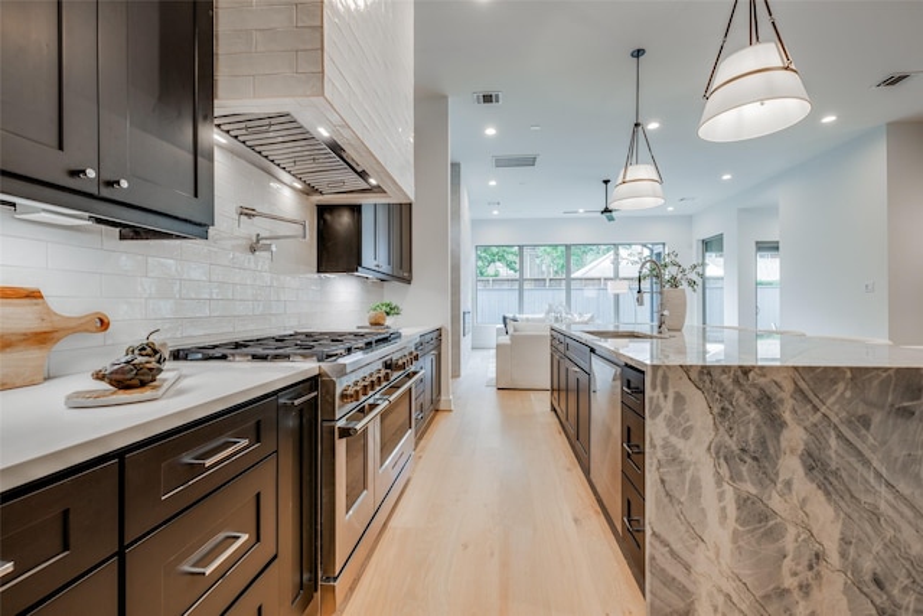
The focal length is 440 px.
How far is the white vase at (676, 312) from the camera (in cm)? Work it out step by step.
Endpoints: (675, 287), (675, 332)
True size ~ 33.4 cm
Size in the image = 332 - 287 = 45 px
Distance from the camera = focal length * true size / size in the image = 440 * 33.4 / 45 = 326.6 cm
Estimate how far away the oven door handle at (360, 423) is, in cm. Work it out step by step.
Endpoints: (338, 437), (389, 399)
True size ~ 23.5 cm
Size in the image = sqrt((389 - 338)**2 + (437 - 399)**2) = 64 px
Distance from the camera = focal length * true size / size in the image = 440 * 23.5 / 64 = 161.6 cm
